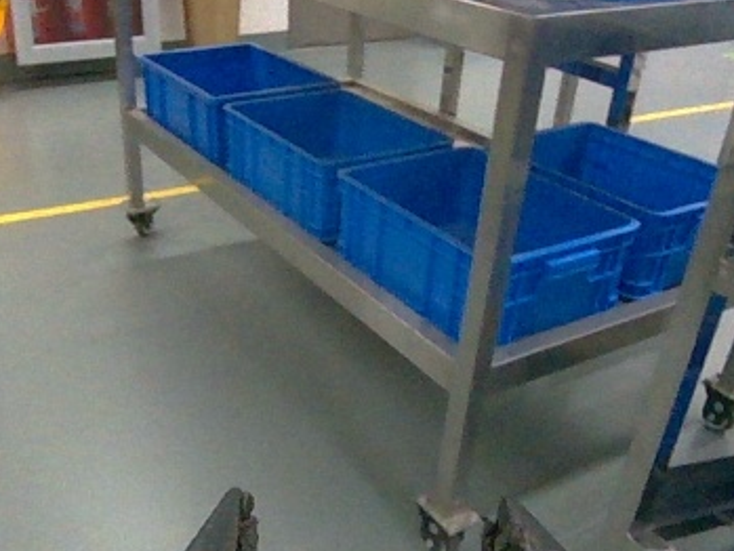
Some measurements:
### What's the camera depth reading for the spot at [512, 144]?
1.11m

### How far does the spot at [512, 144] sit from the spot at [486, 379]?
0.37m

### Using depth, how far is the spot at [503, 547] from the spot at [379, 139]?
1.91m

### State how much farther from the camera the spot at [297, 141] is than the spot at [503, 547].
1.95m

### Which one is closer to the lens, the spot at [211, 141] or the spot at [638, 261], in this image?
the spot at [638, 261]

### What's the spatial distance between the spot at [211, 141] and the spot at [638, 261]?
1.00m

